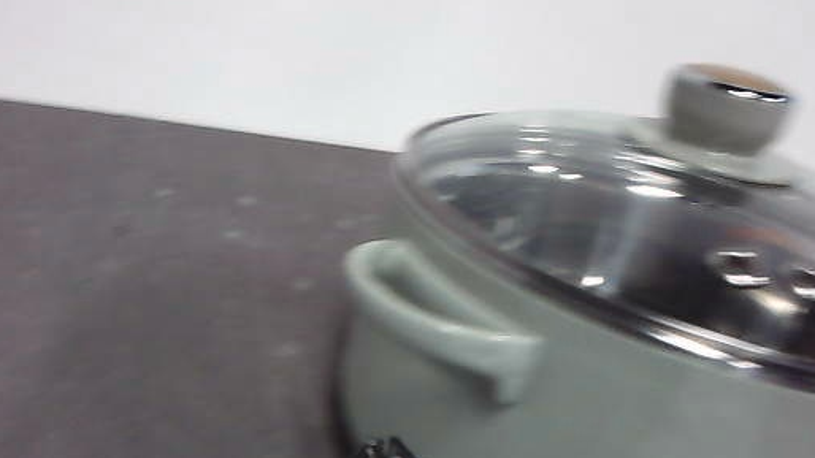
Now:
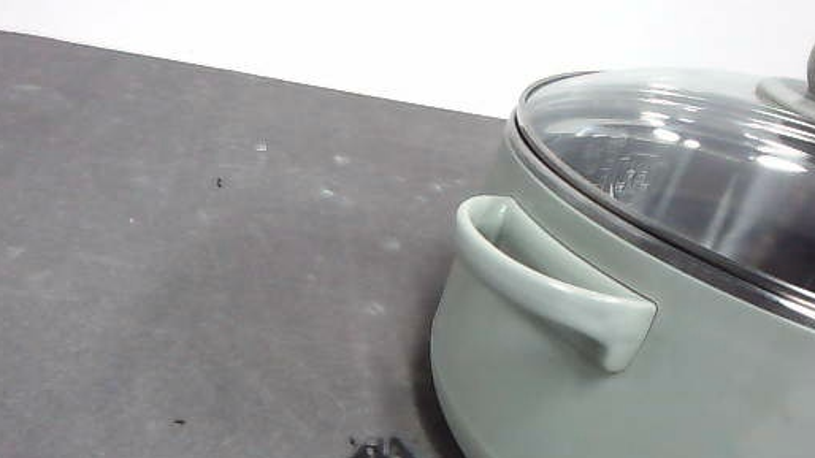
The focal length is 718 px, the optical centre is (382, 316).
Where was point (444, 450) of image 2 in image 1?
out of view
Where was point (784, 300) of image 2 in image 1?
[649, 329]
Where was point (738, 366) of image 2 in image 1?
[615, 391]
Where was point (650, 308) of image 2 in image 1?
[536, 343]
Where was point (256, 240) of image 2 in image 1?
[161, 287]
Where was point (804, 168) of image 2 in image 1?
[671, 200]
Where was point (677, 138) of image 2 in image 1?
[554, 171]
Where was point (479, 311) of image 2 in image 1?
[384, 350]
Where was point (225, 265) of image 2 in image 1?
[131, 315]
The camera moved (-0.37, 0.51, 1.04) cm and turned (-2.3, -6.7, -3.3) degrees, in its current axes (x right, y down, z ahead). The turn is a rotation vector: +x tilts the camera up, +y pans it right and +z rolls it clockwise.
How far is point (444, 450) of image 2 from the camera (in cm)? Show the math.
Same point in image 1: out of view, so can't triangulate
Depth by eye ≈ 31.9 cm
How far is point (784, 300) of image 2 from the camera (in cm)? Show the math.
Same point in image 1: (649, 329)
Lens distortion: small
Corrected for the turn = (649, 329) rotated by (2.3, 6.7, 3.3) degrees = (749, 319)
Shift in x = 749 − 784 = -35 px
Pixels from centre = 749 − 382 = 367 px
Depth = (focal length × move right − pixels from centre × move ahead) / shift = (718 × (-0.37) − 367 × 1.04) / (-35) = (-265.66 − 381.68) / (-35) = -647.34 / (-35) = 18.5 cm
